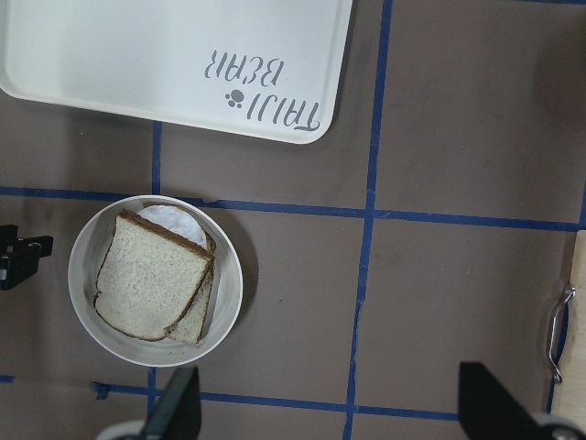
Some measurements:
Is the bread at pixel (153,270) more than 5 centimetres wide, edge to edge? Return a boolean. true
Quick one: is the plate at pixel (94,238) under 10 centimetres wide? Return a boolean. false
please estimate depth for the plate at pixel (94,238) ~48.7 centimetres
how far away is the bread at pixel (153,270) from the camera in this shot ~45.9 centimetres
